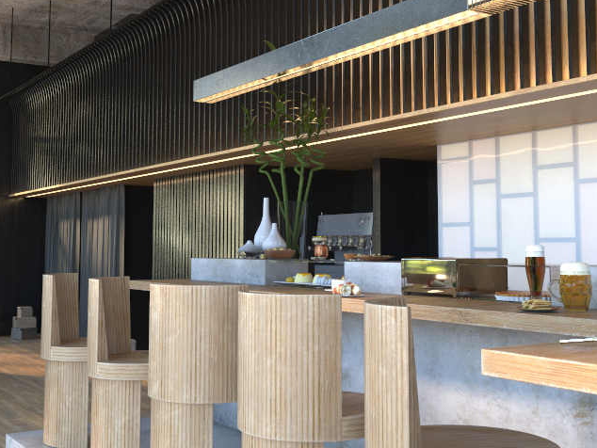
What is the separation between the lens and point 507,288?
3.41 meters

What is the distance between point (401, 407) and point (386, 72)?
3195mm

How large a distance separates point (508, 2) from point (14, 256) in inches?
409

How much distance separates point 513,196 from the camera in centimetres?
553

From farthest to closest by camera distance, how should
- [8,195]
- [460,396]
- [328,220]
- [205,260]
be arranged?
[8,195] > [328,220] > [205,260] > [460,396]

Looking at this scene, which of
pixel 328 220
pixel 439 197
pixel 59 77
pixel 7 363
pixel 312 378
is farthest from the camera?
pixel 59 77

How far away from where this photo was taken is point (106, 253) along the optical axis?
403 inches

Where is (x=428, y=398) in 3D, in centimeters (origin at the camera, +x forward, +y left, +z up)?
(381, -59, -78)

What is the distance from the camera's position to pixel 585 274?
2892 millimetres

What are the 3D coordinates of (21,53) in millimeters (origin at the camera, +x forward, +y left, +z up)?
(11884, 3970, 2447)

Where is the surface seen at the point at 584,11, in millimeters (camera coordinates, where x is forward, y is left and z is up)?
(3884, -1352, 1005)

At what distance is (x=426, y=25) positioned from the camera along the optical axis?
388 cm

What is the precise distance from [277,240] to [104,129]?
15.2ft

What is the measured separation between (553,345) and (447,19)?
2219mm

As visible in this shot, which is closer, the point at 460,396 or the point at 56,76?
the point at 460,396

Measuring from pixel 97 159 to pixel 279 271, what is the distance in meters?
5.06

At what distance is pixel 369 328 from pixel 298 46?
2757 millimetres

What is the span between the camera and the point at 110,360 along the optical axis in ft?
13.8

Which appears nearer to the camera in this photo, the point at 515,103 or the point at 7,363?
the point at 515,103

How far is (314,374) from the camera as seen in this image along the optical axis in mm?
2790

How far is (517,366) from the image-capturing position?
177cm

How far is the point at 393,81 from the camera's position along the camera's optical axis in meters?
4.97
